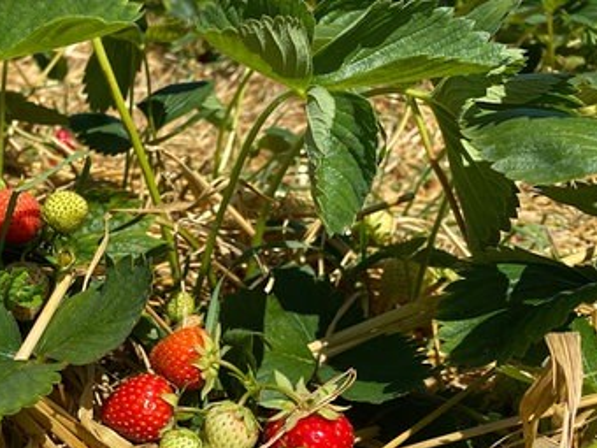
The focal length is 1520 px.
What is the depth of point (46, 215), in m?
0.621
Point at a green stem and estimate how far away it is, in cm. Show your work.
Location: (137, 151)
Endpoints: (97, 37), (179, 280)
Apparent size = sqrt((179 - 97)^2 + (280 - 37)^2) = 256 px
Actual size ≈ 10.8 cm
Distance from the camera = focal length * actual size / apparent size = 1520 * 10.8 / 256 = 64.1 cm
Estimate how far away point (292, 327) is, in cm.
62.4
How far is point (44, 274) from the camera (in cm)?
61.7
